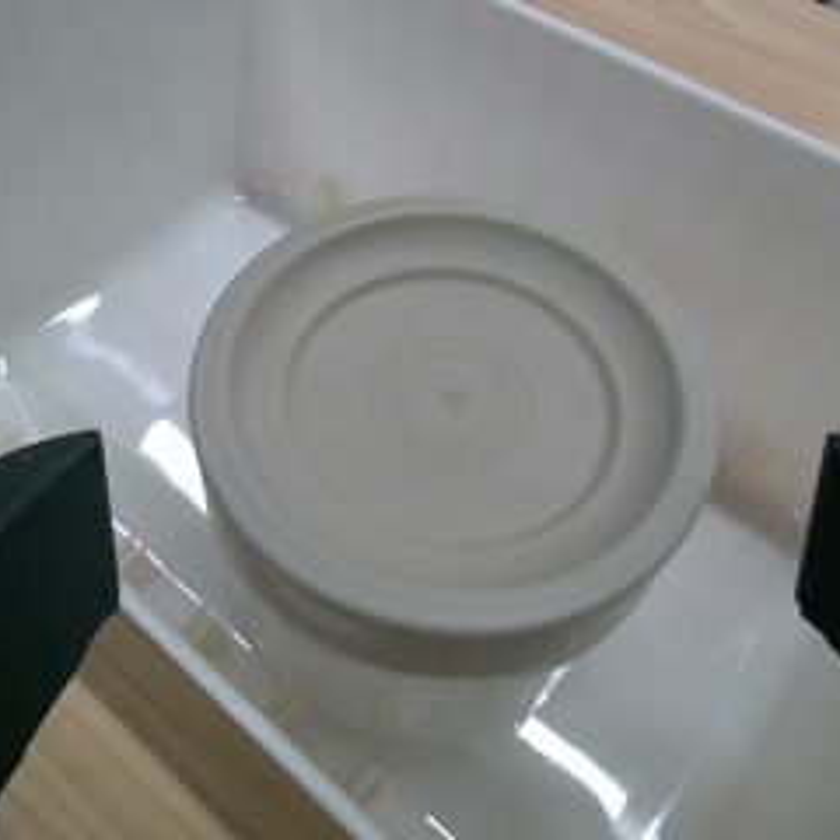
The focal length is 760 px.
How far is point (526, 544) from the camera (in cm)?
10.6
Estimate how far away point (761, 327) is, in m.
0.176
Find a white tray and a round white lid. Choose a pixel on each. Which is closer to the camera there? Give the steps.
White tray: pixel (75, 148), depth: about 20.5 cm
Round white lid: pixel (456, 425), depth: about 11.9 cm
Depths: 11.9 < 20.5
Closer: round white lid
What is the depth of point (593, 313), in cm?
12.6
